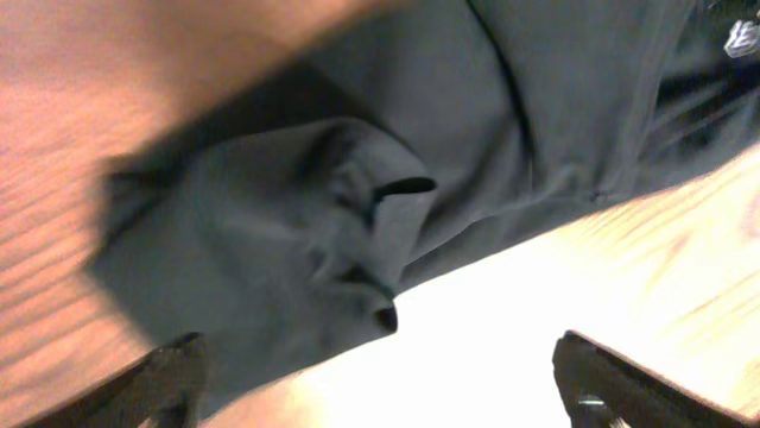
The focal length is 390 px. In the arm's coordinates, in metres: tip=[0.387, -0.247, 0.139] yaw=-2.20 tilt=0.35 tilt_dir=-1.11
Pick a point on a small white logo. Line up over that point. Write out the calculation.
Small white logo: pixel (738, 45)
Spot straight below the gripper: (342, 236)
Gap right in the image ≈ 0.260 m
Gap up in the image ≈ 0.122 m
Image right, in the arm's axes = (cos(yaw), sin(yaw)) = (cos(-2.20), sin(-2.20)) = (-0.589, -0.808)
Image up, in the arm's axes = (-sin(yaw), cos(yaw)) = (0.808, -0.589)
Move = gap right × image right + gap up × image up = 0.260 × (-0.589, -0.808) + 0.122 × (0.808, -0.589) = (-0.055, -0.282) m
New position = tip + move = (0.387, -0.247) + (-0.055, -0.282) = (0.332, -0.529) m
Length of the move = √((-0.055)² + (-0.282)²) = 0.287 m
Already lined up (within 0.02 m)? 0.287 ≥ 0.02, so no
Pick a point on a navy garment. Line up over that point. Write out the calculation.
Navy garment: pixel (487, 117)
Spot straight below the gripper: (342, 236)
Gap right in the image ≈ 0.089 m
Gap up in the image ≈ 0.073 m
Image right, in the arm's axes = (cos(yaw), sin(yaw)) = (cos(-2.20), sin(-2.20)) = (-0.589, -0.808)
Image up, in the arm's axes = (-sin(yaw), cos(yaw)) = (0.808, -0.589)
Move = gap right × image right + gap up × image up = 0.089 × (-0.589, -0.808) + 0.073 × (0.808, -0.589) = (0.007, -0.115) m
New position = tip + move = (0.387, -0.247) + (0.007, -0.115) = (0.394, -0.362) m
Length of the move = √(0.007² + (-0.115)²) = 0.115 m
Already lined up (within 0.02 m)? 0.115 ≥ 0.02, so no
